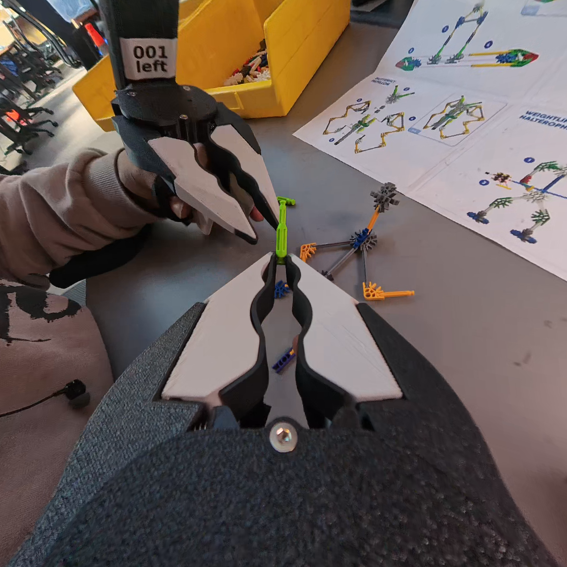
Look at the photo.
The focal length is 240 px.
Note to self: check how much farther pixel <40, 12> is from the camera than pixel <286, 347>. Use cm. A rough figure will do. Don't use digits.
one hundred sixty-six centimetres
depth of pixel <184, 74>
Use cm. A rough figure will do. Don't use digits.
forty centimetres
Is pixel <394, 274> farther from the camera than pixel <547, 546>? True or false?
true
